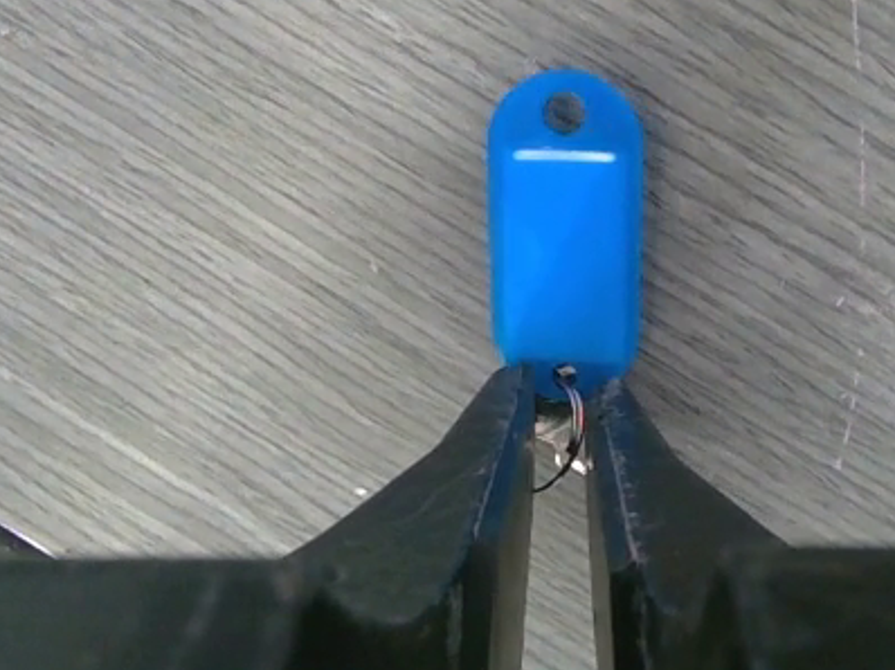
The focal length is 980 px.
<question>Does the blue tag measure less than 5 centimeters from side to side? (Y/N)</question>
<answer>Y</answer>
<question>please estimate depth for the blue tag
Tell me briefly.</question>
<answer>Close to 13.3 centimeters.</answer>
<question>If you measured the blue tag with a tape, what would you get along its longest side? Answer in a sentence.</question>
<answer>I'd guess 4.0 centimeters.</answer>
